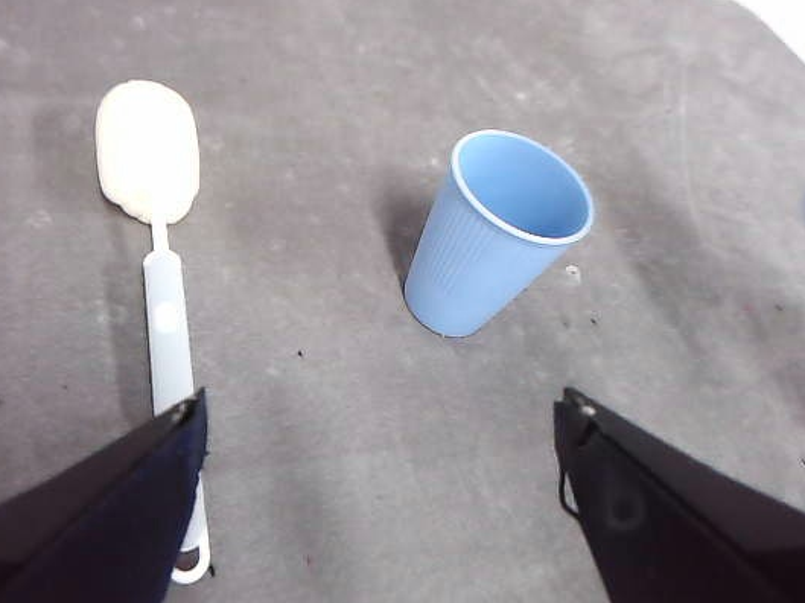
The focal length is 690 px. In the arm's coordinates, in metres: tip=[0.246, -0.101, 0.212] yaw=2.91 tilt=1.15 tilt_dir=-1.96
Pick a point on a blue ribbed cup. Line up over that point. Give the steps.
Blue ribbed cup: at (512, 206)
Going straight down, the gripper lands: below the picture
Error right in the picture ~ 0.125 m
Error up in the picture ~ 0.244 m
Picture right, in the arm's axes = (cos(yaw), sin(yaw)) = (cos(2.91), sin(2.91)) = (-0.973, 0.230)
Picture up, in the arm's axes = (-sin(yaw), cos(yaw)) = (-0.230, -0.973)
Move = error right * picture right + error up * picture up = 0.125 * (-0.973, 0.230) + 0.244 * (-0.230, -0.973) = (-0.178, -0.209) m
Goal = tip + move = (0.246, -0.101) + (-0.178, -0.209) = (0.068, -0.310) m
Distance to move = sqrt((-0.178)**2 + (-0.209)**2) = 0.275 m
Already lined up (within 0.02 m)? 0.275 >= 0.02, so no
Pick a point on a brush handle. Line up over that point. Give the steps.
Brush handle: at (169, 354)
Going straight down, the gripper lands: below the picture
Error right in the picture ~ -0.048 m
Error up in the picture ~ 0.128 m
Picture right, in the arm's axes = (cos(yaw), sin(yaw)) = (cos(2.91), sin(2.91)) = (-0.973, 0.230)
Picture up, in the arm's axes = (-sin(yaw), cos(yaw)) = (-0.230, -0.973)
Move = error right * picture right + error up * picture up = -0.048 * (-0.973, 0.230) + 0.128 * (-0.230, -0.973) = (0.017, -0.136) m
Goal = tip + move = (0.246, -0.101) + (0.017, -0.136) = (0.263, -0.237) m
Distance to move = sqrt(0.017**2 + (-0.136)**2) = 0.137 m
Already lined up (within 0.02 m)? 0.137 >= 0.02, so no
